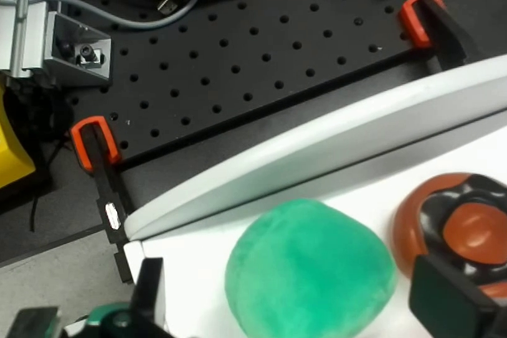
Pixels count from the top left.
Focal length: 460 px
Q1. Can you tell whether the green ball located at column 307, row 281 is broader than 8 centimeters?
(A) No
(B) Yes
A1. A

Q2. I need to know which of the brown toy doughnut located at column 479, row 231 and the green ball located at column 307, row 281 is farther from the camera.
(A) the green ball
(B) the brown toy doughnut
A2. B

